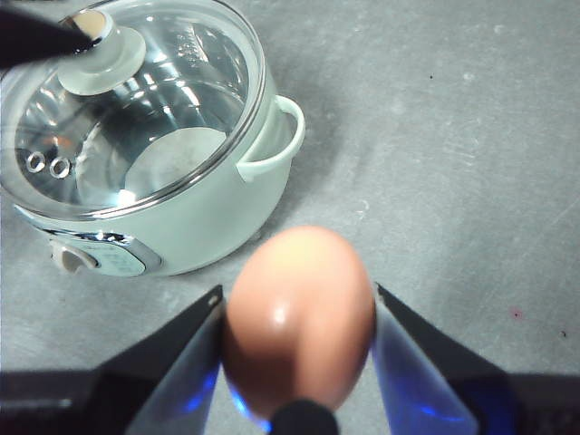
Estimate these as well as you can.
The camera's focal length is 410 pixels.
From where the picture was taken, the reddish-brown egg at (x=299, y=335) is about 9.9 cm away.
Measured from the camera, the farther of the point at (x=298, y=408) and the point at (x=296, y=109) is the point at (x=296, y=109).
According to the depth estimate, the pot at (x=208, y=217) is 32.0 cm from the camera.
